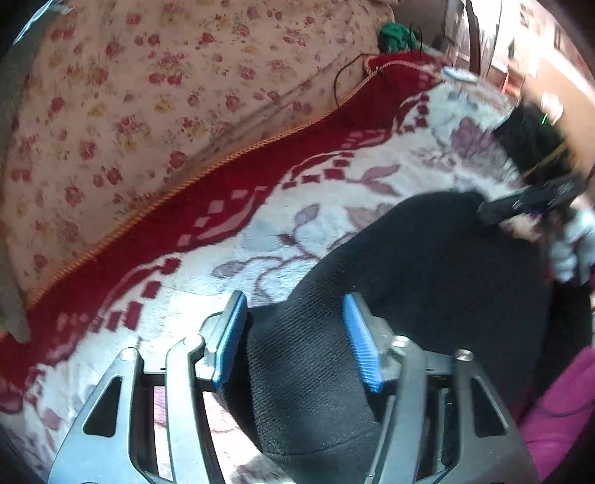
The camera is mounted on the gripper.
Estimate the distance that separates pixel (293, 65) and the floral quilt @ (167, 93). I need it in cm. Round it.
around 22 cm
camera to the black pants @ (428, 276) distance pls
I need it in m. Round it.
around 0.13 m
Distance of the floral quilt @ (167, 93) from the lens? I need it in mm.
around 231 mm
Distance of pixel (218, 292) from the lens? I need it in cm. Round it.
around 18 cm
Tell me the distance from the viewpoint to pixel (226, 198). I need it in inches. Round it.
around 10 in
